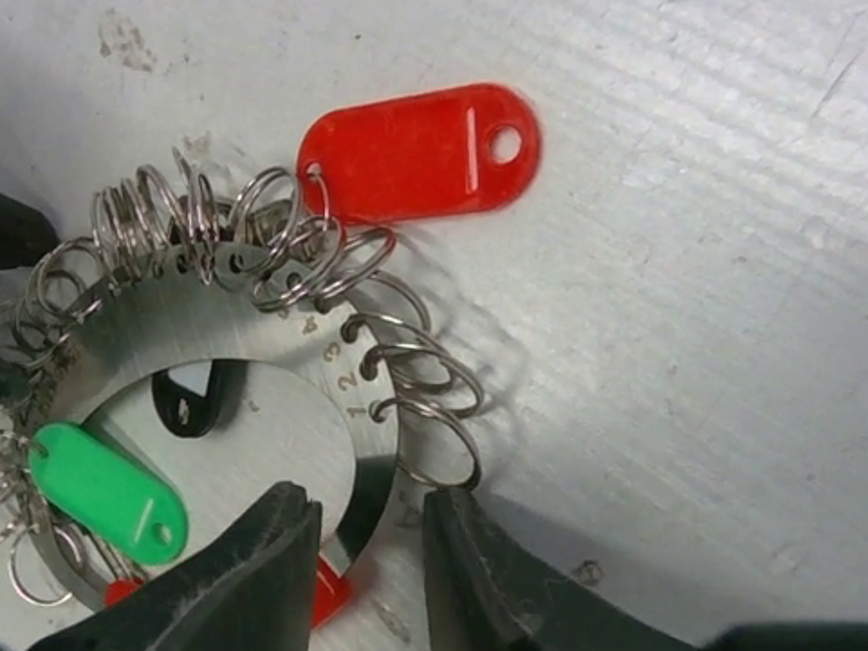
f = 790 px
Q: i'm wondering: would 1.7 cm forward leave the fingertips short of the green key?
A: yes
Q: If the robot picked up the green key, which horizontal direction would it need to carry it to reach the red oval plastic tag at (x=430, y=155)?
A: right
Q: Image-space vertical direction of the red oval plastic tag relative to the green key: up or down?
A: up
